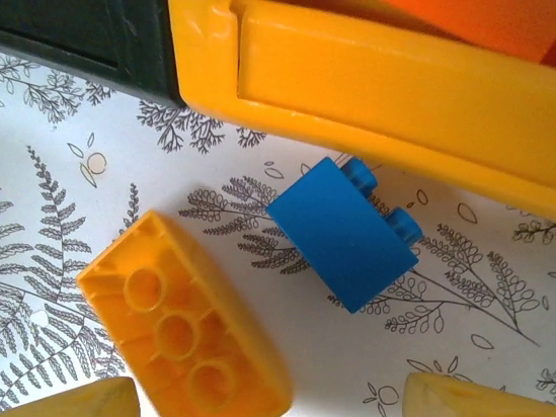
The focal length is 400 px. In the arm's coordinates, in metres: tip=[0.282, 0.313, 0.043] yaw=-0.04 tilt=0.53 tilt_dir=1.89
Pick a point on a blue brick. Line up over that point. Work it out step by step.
Blue brick: pixel (356, 248)
Spot straight below the gripper: (281, 376)
Gap right in the image ~ 0.021 m
Gap up in the image ~ 0.033 m
Image right, in the arm's axes = (cos(yaw), sin(yaw)) = (cos(-0.04), sin(-0.04)) = (0.999, -0.040)
Image up, in the arm's axes = (-sin(yaw), cos(yaw)) = (0.040, 0.999)
Move = gap right * image right + gap up * image up = 0.021 * (0.999, -0.040) + 0.033 * (0.040, 0.999) = (0.022, 0.032) m
Goal = tip + move = (0.282, 0.313) + (0.022, 0.032) = (0.304, 0.345) m
Length of the move = sqrt(0.022**2 + 0.032**2) = 0.039 m
Lined up to begin with (within 0.02 m)? 0.039 >= 0.02, so no
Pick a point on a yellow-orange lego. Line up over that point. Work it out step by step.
Yellow-orange lego: pixel (199, 353)
Spot straight below the gripper: (281, 376)
Gap right in the image ~ -0.021 m
Gap up in the image ~ 0.006 m
Image right, in the arm's axes = (cos(yaw), sin(yaw)) = (cos(-0.04), sin(-0.04)) = (0.999, -0.040)
Image up, in the arm's axes = (-sin(yaw), cos(yaw)) = (0.040, 0.999)
Move = gap right * image right + gap up * image up = -0.021 * (0.999, -0.040) + 0.006 * (0.040, 0.999) = (-0.021, 0.007) m
Goal = tip + move = (0.282, 0.313) + (-0.021, 0.007) = (0.261, 0.320) m
Length of the move = sqrt((-0.021)**2 + 0.007**2) = 0.022 m
Lined up to begin with (within 0.02 m)? 0.022 >= 0.02, so no
